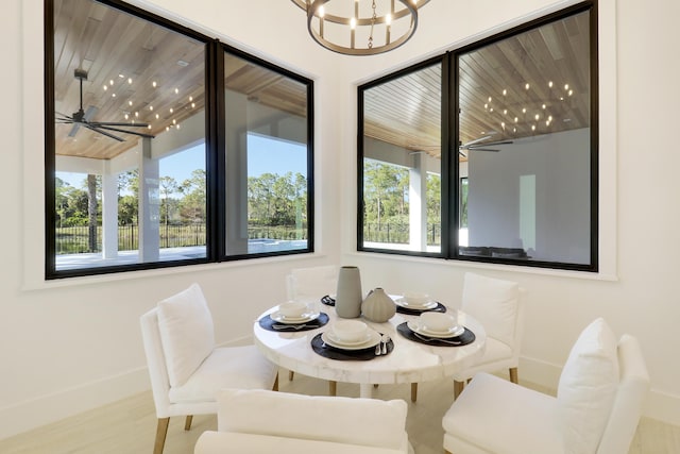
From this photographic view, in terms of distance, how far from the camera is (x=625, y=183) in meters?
2.13

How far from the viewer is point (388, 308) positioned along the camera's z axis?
1.60m

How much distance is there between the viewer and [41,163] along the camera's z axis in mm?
1959

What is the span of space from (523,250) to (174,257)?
9.58 feet

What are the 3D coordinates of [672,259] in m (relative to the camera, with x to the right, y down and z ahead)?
(2.06, 0.20, 1.99)

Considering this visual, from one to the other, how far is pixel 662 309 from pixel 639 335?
21cm

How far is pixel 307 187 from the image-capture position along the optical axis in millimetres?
3713

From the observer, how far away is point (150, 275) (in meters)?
2.42

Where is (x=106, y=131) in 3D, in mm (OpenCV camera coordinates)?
(-1705, -699, 2338)

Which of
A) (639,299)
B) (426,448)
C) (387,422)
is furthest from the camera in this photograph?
(639,299)

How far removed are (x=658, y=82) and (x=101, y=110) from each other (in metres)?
3.74

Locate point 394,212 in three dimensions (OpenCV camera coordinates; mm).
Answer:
(620, -169, 3625)

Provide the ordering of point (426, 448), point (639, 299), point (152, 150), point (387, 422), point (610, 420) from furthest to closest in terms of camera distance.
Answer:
1. point (152, 150)
2. point (639, 299)
3. point (426, 448)
4. point (610, 420)
5. point (387, 422)

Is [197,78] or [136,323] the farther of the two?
[197,78]

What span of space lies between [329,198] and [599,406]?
3.08 metres

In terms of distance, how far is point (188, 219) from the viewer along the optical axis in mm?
2762

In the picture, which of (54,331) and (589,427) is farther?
(54,331)

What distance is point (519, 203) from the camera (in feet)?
9.09

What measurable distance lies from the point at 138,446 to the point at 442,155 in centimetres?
314

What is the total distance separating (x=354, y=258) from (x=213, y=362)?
226 cm

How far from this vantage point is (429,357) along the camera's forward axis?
1.26 m

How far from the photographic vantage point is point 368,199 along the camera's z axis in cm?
385
